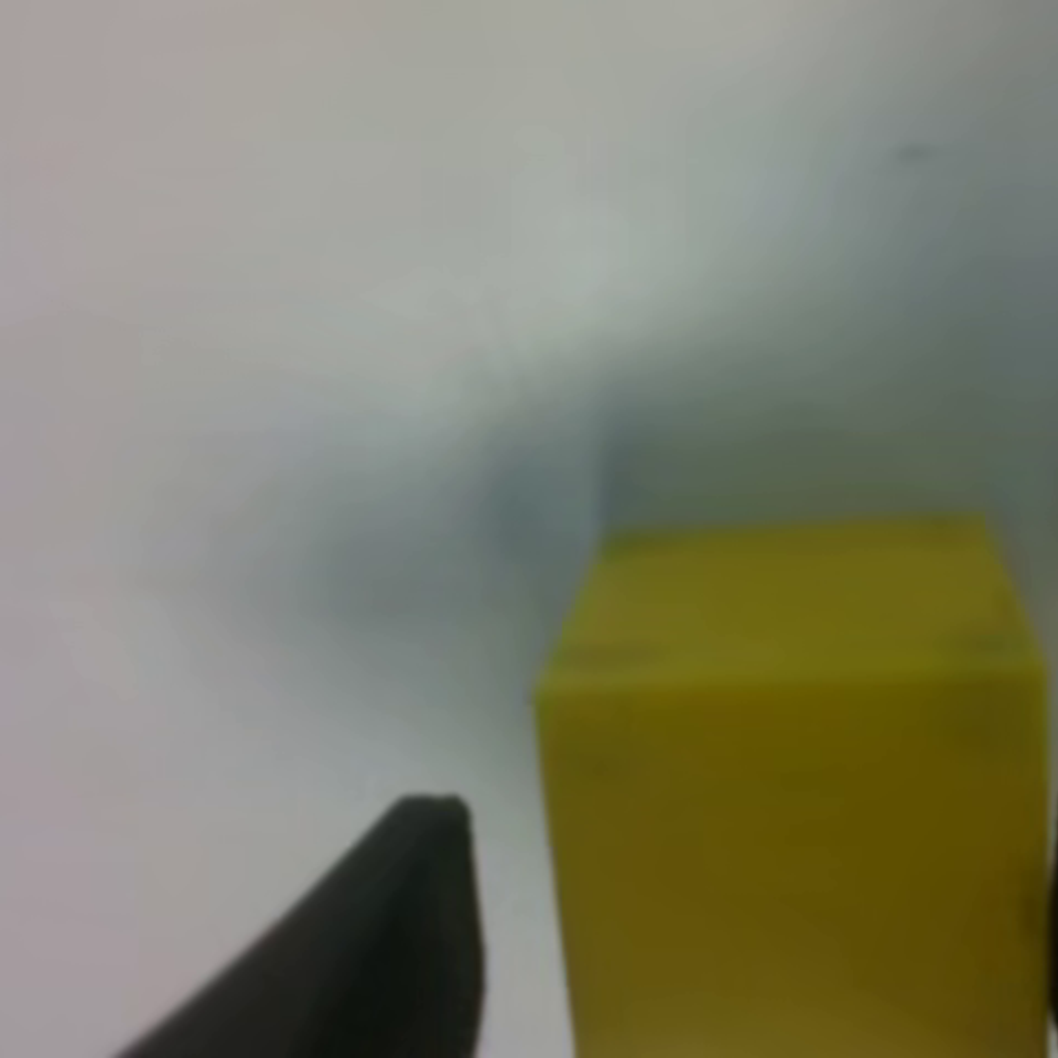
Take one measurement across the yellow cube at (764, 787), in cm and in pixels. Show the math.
Actual size ≈ 3.9 cm
Edges: (543, 787), (1048, 787)
Apparent size = 1048 - 543 = 505 px
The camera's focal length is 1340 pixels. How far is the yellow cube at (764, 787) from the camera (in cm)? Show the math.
Distance = focal length * actual size / apparent size = 1340 * 3.9 / 505 = 10.3 cm
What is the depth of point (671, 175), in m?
0.127
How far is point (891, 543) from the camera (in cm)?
13.1
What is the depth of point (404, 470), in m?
0.136
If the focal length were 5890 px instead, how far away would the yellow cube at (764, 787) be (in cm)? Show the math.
Distance = focal length * actual size / apparent size = 5890 * 3.9 / 505 = 45.5 cm
